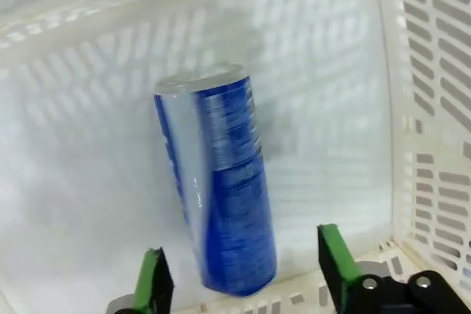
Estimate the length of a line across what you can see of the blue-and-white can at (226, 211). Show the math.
Real size ≈ 14.1 cm
Opposite edges: (198, 70), (243, 294)
Apparent size = √((243 - 198)² + (294 - 70)²) = 228 px
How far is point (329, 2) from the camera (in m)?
0.205
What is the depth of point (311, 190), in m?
0.248
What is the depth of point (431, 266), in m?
0.224
